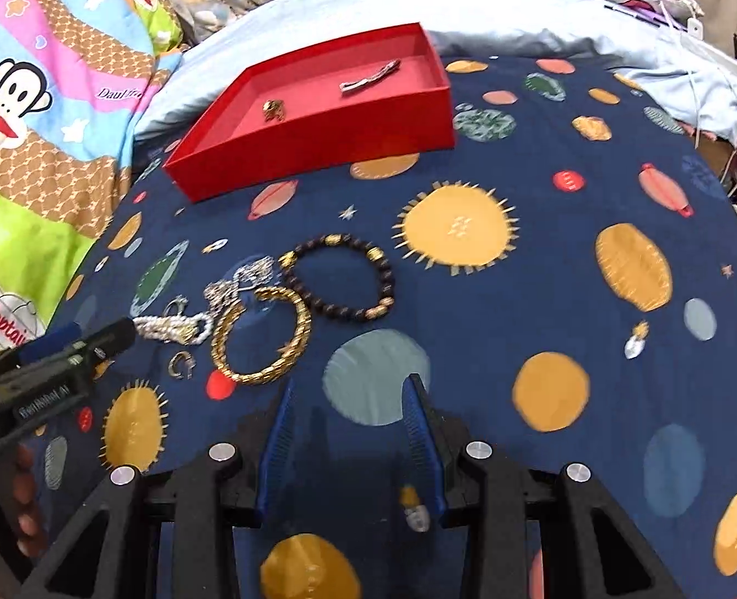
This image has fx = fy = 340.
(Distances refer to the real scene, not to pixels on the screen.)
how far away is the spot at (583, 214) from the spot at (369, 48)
342 mm
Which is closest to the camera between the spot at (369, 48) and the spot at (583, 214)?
the spot at (583, 214)
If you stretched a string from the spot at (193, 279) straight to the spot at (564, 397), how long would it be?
241 mm
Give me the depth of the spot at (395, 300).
174 mm
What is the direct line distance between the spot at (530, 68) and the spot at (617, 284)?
295 mm
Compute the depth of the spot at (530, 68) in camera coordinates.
289 mm
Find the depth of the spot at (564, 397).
126 mm
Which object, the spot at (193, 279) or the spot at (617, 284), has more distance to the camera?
the spot at (193, 279)
